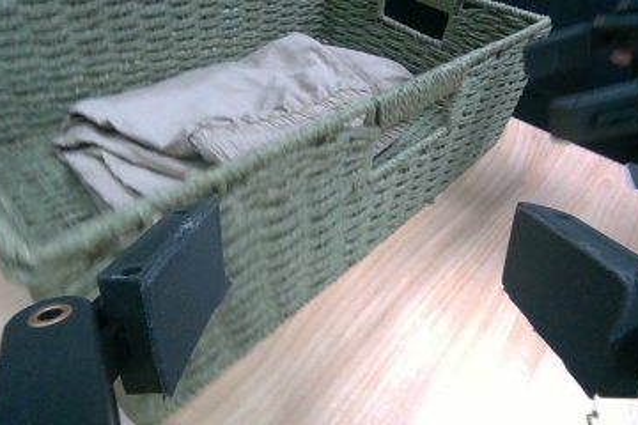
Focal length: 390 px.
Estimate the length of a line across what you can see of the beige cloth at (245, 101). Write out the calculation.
Actual size ≈ 29.1 cm
Endpoints: (70, 164), (372, 56)
Apparent size = √((372 - 70)² + (164 - 56)²) = 321 px
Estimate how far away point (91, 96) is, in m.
0.321
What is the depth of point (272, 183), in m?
0.152
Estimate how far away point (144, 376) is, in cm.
7.0
